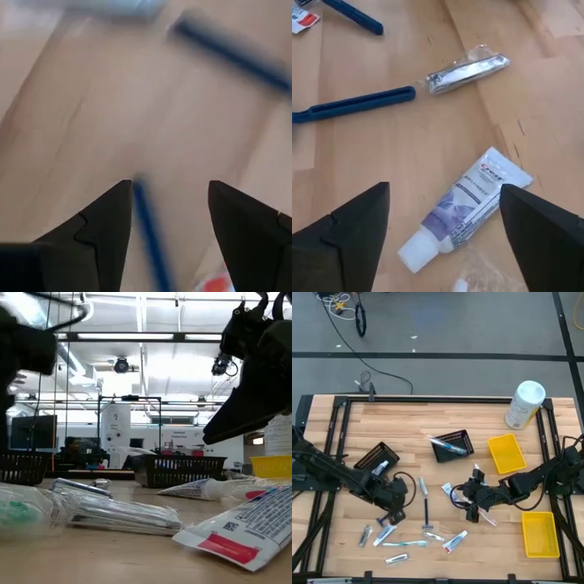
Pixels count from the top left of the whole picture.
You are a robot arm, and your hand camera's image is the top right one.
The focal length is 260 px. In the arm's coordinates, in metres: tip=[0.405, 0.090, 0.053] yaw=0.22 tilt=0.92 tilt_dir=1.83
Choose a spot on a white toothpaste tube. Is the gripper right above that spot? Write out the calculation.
White toothpaste tube: at (464, 206)
Going straight down, the gripper lands at: (447, 223)
Gap right in the picture ≈ 0.011 m
Gap up in the picture ≈ 0.011 m
Picture right, in the arm's axes = (cos(yaw), sin(yaw)) = (cos(0.22), sin(0.22)) = (0.976, 0.218)
Picture up, in the arm's axes = (-sin(yaw), cos(yaw)) = (-0.218, 0.976)
Move = gap right * picture right + gap up * picture up = 0.011 * (0.976, 0.218) + 0.011 * (-0.218, 0.976) = (0.008, 0.013) m
Target = tip + move = (0.405, 0.090) + (0.008, 0.013) = (0.413, 0.103) m
Distance to move = sqrt(0.008^2 + 0.013^2) = 0.015 m
Lined up (within 0.02 m)? 0.015 < 0.02, so yes
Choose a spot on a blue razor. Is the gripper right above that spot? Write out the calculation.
Blue razor: at (337, 106)
Going straight down, the gripper lands at: (447, 223)
Gap right in the picture ≈ -0.083 m
Gap up in the picture ≈ 0.097 m
Picture right, in the arm's axes = (cos(yaw), sin(yaw)) = (cos(0.22), sin(0.22)) = (0.976, 0.218)
Picture up, in the arm's axes = (-sin(yaw), cos(yaw)) = (-0.218, 0.976)
Move = gap right * picture right + gap up * picture up = -0.083 * (0.976, 0.218) + 0.097 * (-0.218, 0.976) = (-0.102, 0.077) m
Target = tip + move = (0.405, 0.090) + (-0.102, 0.077) = (0.303, 0.167) m
Distance to move = sqrt((-0.102)^2 + 0.077^2) = 0.128 m
Lined up (within 0.02 m)? 0.128 >= 0.02, so no
